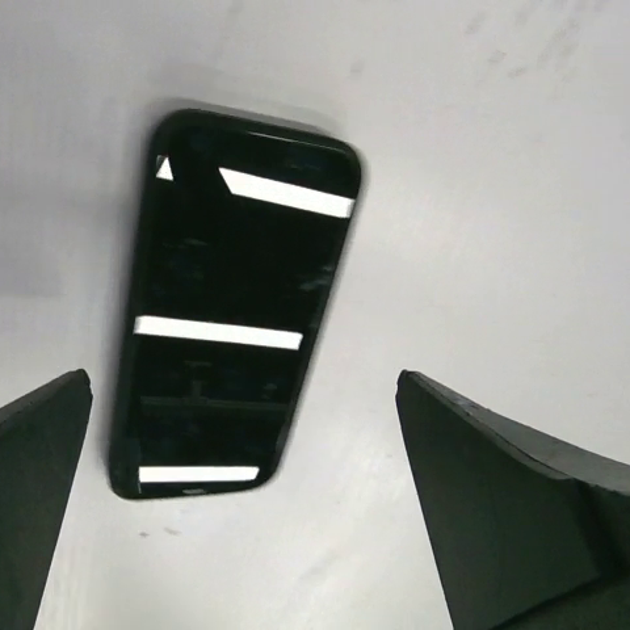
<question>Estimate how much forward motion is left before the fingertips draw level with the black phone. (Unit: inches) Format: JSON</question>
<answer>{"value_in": 1.6}</answer>
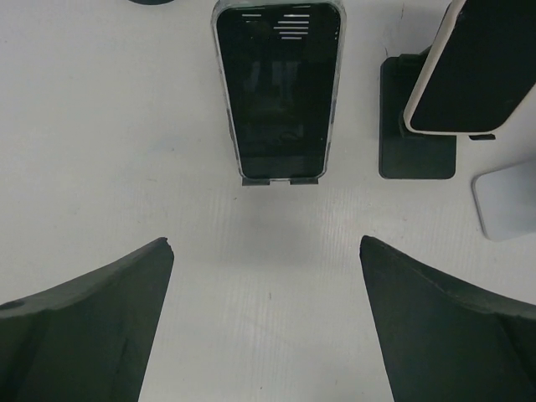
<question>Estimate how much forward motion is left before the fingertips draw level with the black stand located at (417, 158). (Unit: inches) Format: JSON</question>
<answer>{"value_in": 5.9}</answer>
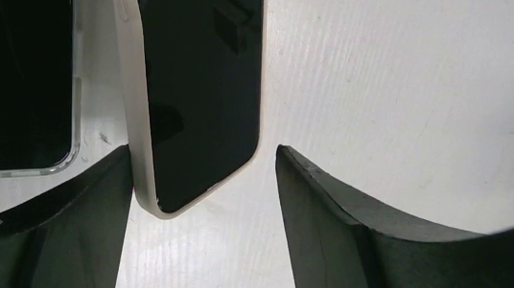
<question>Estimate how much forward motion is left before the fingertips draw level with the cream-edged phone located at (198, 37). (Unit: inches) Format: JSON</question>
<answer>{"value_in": 1.1}</answer>
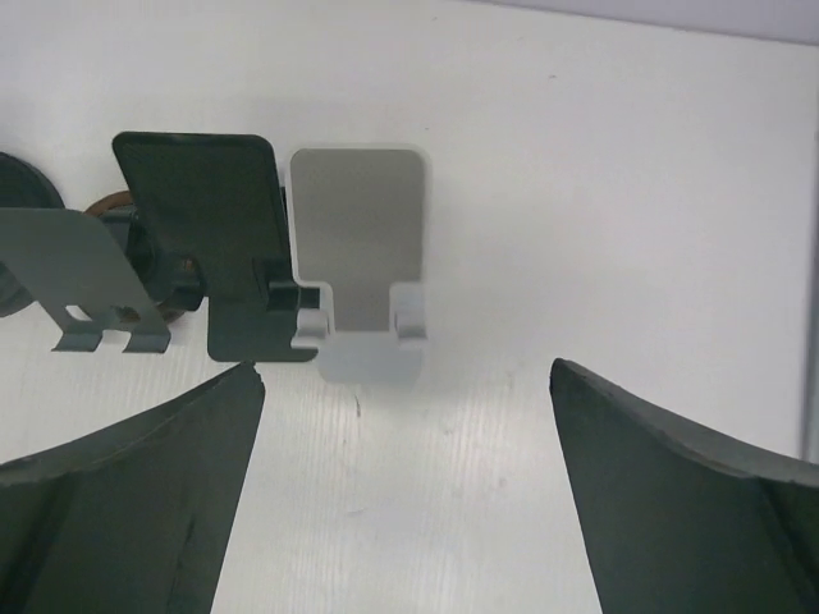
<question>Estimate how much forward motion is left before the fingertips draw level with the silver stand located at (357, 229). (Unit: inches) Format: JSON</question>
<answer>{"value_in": 3.7}</answer>
